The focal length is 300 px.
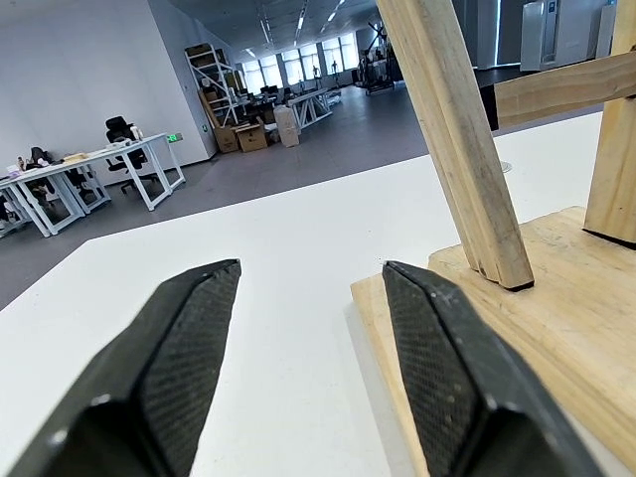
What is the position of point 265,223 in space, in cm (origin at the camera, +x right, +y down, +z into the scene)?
(-8.1, -4.9, 47.1)

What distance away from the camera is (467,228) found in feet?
0.628

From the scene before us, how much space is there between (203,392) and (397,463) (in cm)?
12.7

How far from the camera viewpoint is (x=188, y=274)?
0.075 metres

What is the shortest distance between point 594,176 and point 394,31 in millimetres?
170

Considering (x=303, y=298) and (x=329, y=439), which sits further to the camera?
(x=303, y=298)

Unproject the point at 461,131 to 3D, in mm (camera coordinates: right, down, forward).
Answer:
(80, -68, 167)

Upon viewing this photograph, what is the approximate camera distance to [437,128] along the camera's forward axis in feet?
0.586

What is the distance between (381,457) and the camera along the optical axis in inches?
6.15

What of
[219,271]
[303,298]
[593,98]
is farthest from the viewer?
[303,298]

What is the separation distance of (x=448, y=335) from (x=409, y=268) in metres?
0.025

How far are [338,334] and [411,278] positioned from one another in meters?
0.171

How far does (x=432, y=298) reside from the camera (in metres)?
0.067

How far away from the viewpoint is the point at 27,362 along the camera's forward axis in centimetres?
30.6

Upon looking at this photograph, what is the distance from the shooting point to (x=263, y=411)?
0.193 m

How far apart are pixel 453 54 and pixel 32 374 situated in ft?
1.419

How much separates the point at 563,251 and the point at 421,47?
165 millimetres

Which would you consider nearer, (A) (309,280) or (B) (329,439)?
(B) (329,439)

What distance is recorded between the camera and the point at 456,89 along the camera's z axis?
6.41 inches

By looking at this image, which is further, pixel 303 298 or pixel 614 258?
pixel 303 298

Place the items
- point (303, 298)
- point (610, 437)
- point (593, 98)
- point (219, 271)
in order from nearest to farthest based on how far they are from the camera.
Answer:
point (219, 271)
point (610, 437)
point (593, 98)
point (303, 298)

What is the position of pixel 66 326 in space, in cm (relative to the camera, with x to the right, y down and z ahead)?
(-29.1, 8.4, 34.9)

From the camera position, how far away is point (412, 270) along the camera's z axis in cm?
8.0
